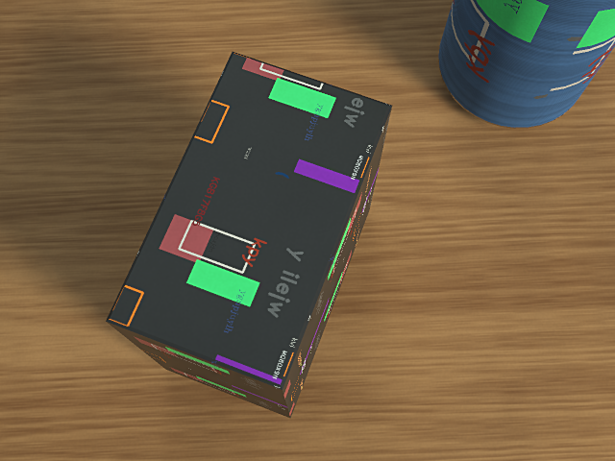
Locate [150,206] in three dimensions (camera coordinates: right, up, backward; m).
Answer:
(-0.054, 0.008, -0.266)

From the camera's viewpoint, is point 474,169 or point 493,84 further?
point 474,169

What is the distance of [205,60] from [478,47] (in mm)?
100

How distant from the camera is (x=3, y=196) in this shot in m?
0.267

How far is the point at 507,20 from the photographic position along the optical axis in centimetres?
21.8

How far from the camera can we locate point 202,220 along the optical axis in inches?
7.13

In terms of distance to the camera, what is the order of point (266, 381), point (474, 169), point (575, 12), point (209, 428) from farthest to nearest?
point (474, 169) → point (209, 428) → point (575, 12) → point (266, 381)

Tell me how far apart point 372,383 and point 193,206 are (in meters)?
0.097

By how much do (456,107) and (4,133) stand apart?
0.528ft

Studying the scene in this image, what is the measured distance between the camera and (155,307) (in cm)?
17.5

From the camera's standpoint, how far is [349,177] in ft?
0.605

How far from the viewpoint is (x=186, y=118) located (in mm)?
276

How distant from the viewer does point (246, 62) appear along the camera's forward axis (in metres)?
0.194

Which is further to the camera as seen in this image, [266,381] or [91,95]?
[91,95]

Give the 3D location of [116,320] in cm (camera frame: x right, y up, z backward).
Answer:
(-4.3, -2.0, -17.4)

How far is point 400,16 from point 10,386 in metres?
0.187

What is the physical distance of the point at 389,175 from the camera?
0.269 metres
